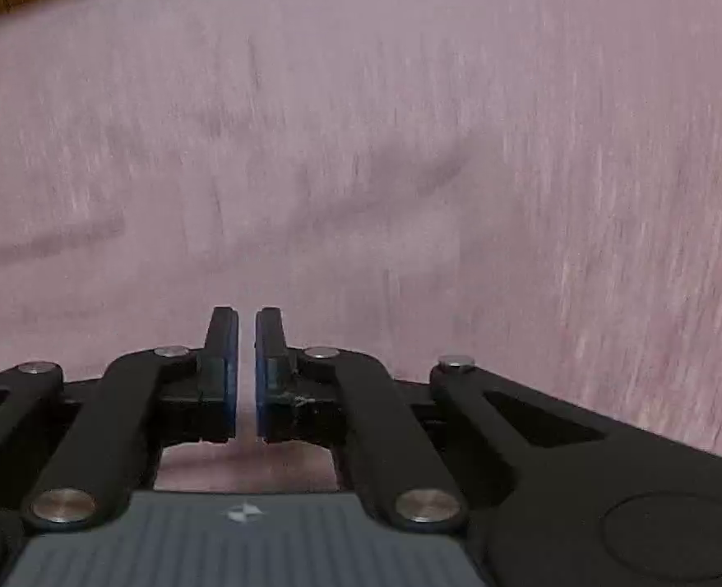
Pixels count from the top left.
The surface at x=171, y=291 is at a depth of 25 cm.
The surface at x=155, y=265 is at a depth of 27 cm.
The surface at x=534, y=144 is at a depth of 28 cm.
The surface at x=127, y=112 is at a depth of 45 cm.
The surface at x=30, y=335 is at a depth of 25 cm.
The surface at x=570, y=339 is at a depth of 18 cm.
